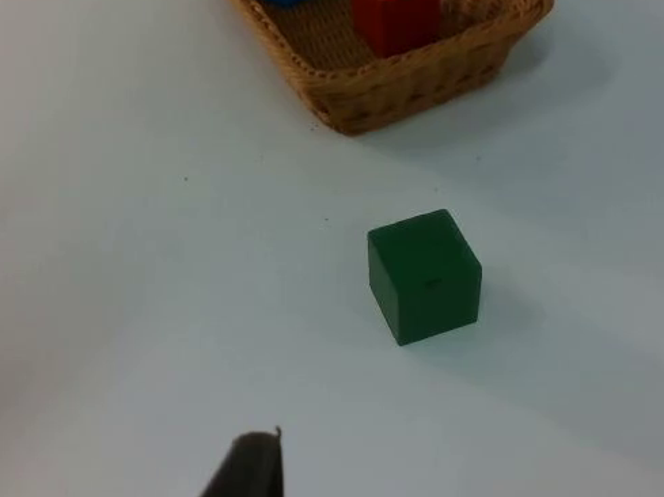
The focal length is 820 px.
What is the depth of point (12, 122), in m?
0.63
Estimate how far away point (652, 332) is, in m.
0.46
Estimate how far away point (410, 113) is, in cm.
59.5
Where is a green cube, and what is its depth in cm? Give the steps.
Position in the image: (425, 270)
Endpoints: (407, 220), (443, 331)
Apparent size = √((443 − 407)² + (331 − 220)²) = 117 px
True size ≈ 6.6 cm
Depth = focal length × true size / apparent size = 820 × 6.6 / 117 = 46.3 cm
